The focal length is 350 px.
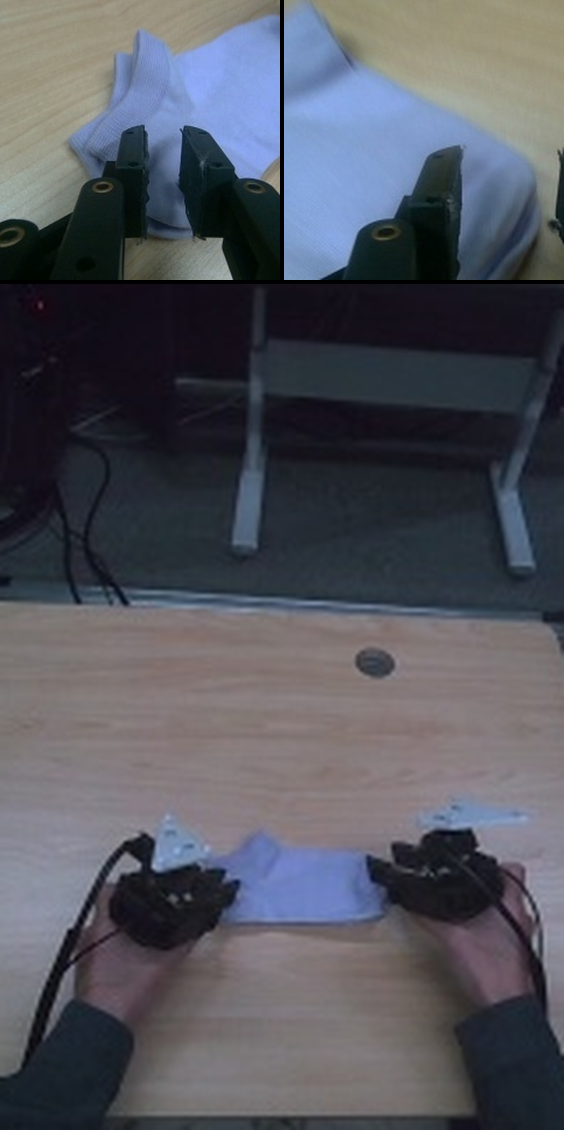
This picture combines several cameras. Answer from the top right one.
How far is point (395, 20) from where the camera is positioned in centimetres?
20.1

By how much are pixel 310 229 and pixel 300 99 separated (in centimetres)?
7.5

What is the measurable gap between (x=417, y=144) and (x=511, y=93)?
0.161 ft

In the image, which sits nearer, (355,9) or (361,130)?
(361,130)

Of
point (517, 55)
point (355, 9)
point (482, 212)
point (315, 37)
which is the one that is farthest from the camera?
point (355, 9)

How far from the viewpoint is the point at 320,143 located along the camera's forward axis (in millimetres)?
159

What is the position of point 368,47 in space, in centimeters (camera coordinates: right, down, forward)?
(-2.8, -4.8, 19.4)

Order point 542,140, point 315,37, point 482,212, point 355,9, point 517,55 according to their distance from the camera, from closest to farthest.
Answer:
point 482,212 < point 542,140 < point 517,55 < point 315,37 < point 355,9

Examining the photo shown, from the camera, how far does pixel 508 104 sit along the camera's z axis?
0.495 feet

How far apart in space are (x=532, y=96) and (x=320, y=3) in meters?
0.15

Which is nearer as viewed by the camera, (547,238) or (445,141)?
(547,238)

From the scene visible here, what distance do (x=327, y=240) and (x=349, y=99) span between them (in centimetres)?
7.2

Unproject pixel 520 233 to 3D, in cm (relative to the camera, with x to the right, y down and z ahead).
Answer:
(2.9, 2.8, 10.1)

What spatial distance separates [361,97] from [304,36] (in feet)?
0.15

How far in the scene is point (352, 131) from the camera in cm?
15.8

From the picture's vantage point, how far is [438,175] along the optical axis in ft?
0.27

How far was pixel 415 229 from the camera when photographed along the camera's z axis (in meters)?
0.07

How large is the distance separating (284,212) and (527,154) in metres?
0.10

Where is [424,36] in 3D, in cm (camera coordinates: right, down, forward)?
(0.1, -5.3, 18.8)

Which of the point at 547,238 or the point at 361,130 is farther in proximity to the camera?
the point at 361,130

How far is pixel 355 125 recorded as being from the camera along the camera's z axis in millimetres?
160

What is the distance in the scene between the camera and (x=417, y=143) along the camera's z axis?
0.14m

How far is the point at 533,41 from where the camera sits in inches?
6.54
